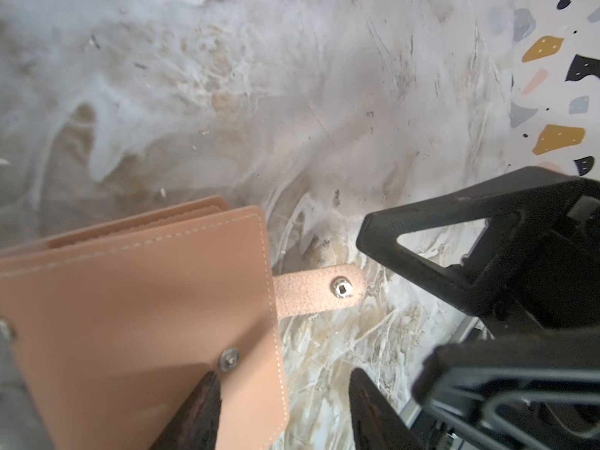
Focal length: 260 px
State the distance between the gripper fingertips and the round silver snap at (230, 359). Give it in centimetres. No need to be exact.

2

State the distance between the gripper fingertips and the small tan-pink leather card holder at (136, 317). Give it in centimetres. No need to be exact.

6

